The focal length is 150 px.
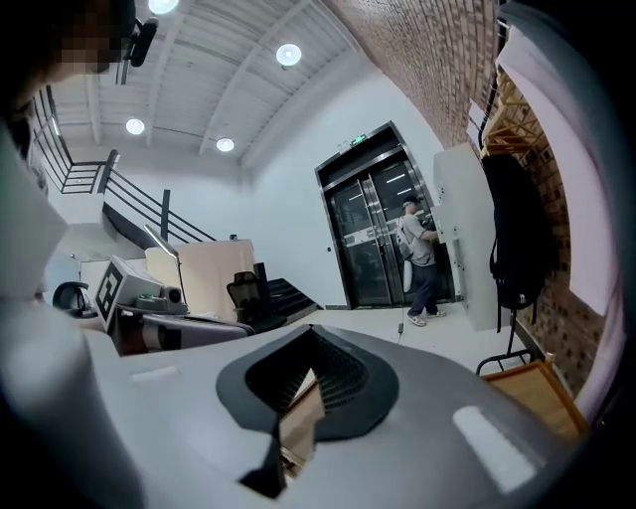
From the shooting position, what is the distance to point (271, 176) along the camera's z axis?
386.3 cm

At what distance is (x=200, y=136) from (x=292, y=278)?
14.971ft

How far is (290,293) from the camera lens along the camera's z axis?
140.07 inches

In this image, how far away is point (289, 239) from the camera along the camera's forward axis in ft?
12.112

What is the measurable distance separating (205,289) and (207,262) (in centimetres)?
43.1

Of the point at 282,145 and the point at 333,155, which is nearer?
the point at 333,155

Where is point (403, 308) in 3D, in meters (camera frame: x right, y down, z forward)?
(1.502, 0.968, 2.212)

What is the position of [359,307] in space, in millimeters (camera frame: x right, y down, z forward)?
(910, 1152, 2877)

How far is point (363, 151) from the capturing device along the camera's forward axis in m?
2.604

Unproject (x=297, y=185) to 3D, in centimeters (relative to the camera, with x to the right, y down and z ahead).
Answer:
(-40.3, -157.1, 340.0)

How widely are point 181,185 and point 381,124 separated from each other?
4585 mm

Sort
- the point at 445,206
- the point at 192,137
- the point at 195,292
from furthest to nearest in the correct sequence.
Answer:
the point at 192,137
the point at 195,292
the point at 445,206

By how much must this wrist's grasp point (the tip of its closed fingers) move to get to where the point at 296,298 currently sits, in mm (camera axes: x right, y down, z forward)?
(-418, 1079, 3350)

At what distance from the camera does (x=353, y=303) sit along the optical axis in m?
2.936

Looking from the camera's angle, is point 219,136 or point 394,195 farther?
point 219,136

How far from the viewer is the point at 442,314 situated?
149.9cm

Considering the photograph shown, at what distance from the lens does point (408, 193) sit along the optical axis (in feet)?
7.297

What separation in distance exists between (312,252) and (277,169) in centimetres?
245.2

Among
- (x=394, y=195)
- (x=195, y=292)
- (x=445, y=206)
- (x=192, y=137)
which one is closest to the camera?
(x=445, y=206)

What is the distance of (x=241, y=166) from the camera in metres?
4.264

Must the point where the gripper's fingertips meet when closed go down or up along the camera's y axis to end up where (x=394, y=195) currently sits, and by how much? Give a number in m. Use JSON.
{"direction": "up", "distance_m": 1.047}

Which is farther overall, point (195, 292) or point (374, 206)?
point (374, 206)

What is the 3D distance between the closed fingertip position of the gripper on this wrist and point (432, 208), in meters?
1.918

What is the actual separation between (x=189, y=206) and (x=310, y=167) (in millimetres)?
3004

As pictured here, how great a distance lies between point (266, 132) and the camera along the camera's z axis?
3511mm

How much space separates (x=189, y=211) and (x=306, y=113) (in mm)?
3736

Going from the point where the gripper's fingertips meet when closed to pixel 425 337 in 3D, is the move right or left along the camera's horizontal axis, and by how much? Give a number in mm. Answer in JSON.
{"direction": "right", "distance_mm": 1216}
